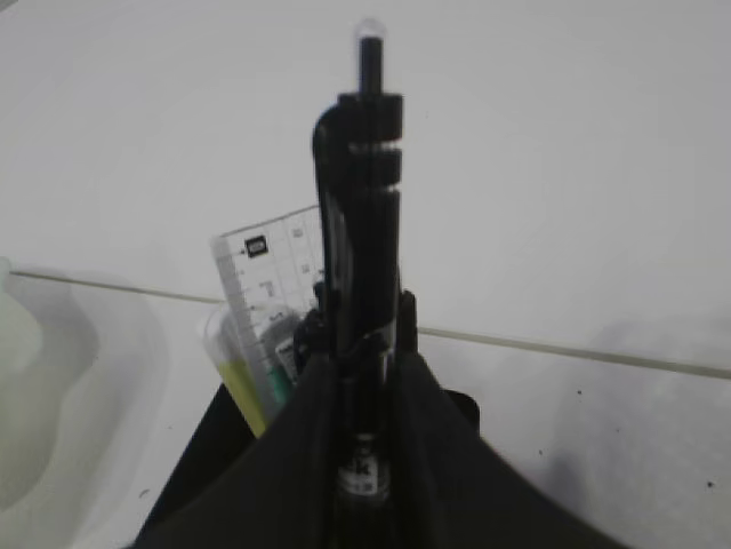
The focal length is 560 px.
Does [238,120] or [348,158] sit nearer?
[348,158]

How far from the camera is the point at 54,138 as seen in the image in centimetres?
49.3

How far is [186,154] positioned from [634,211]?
0.32 meters

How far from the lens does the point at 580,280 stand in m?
0.30

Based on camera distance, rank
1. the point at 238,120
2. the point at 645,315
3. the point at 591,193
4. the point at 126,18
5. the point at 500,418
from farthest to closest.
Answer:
the point at 126,18
the point at 238,120
the point at 591,193
the point at 645,315
the point at 500,418

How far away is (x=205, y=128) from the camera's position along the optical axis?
464 mm

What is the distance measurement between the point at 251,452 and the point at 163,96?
497 millimetres

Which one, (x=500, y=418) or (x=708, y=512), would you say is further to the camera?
(x=500, y=418)

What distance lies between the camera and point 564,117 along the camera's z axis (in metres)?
0.40

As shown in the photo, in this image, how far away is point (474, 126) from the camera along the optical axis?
0.41 metres

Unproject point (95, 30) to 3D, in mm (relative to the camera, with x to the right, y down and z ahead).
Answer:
(-317, -258, 657)

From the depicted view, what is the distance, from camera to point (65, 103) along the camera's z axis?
1.761 ft

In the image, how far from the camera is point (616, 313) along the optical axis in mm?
279

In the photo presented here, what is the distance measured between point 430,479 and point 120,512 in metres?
0.23

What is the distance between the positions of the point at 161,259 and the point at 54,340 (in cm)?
7.6

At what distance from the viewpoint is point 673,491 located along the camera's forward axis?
0.719 ft

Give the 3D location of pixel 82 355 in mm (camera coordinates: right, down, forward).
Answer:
(-159, 57, 316)

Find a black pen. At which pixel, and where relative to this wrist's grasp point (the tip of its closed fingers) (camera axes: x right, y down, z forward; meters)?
[363,217], offset (0.000, -0.032, -0.021)

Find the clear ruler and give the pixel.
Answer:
(265,275)
